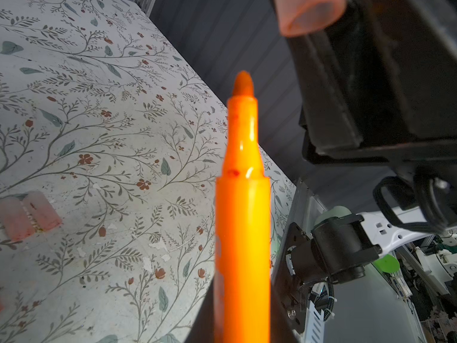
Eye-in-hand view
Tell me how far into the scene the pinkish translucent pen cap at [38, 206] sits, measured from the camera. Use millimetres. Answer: That's 194mm.
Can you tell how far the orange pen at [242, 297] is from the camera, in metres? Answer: Roughly 0.050m.
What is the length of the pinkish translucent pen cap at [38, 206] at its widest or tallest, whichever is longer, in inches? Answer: About 1.6in.
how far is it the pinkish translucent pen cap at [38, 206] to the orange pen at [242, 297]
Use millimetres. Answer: I'd say 241mm.
